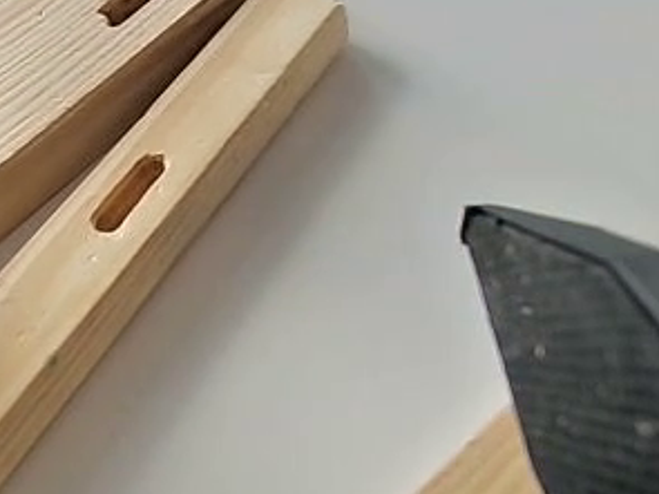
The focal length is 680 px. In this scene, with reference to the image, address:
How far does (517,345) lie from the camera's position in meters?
0.093

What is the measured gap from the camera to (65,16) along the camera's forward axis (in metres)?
0.228

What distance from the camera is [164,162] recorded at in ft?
0.664

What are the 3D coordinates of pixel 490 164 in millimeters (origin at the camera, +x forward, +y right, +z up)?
(223, 50, 27)

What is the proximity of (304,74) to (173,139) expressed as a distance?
0.176 feet

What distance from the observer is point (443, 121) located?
0.231m

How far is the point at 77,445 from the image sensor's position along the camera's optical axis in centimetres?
18.1

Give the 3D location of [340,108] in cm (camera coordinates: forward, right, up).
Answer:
(23.5, 0.4, 4.8)

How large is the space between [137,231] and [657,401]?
148 mm

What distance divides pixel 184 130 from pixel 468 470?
0.122m

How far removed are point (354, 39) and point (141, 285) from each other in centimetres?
12.5

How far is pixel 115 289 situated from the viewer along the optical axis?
181mm

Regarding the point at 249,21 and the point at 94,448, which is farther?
the point at 249,21

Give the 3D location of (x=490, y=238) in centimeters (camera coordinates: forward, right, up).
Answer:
(9.8, 2.2, 0.1)

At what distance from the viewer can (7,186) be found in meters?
0.200

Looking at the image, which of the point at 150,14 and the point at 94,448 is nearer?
the point at 94,448

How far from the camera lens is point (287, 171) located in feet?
0.729

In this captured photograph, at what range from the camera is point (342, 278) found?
0.203 meters

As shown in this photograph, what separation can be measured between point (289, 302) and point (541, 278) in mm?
121

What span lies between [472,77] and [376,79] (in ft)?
0.107
